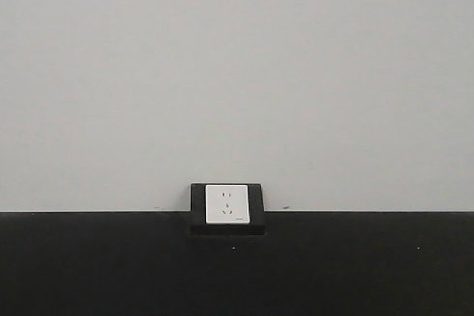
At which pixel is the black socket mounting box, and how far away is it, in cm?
(198, 224), 92.5 cm
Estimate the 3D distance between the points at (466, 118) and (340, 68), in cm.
27.6
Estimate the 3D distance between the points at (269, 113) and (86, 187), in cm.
40.4
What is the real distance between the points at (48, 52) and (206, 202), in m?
0.411
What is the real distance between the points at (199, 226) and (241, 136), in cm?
19.7
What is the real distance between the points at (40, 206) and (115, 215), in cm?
15.9
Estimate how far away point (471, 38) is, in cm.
86.4
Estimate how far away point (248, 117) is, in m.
0.926
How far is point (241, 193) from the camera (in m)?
0.951
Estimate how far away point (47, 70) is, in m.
0.884
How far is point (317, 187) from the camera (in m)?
0.989
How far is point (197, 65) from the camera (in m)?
0.881
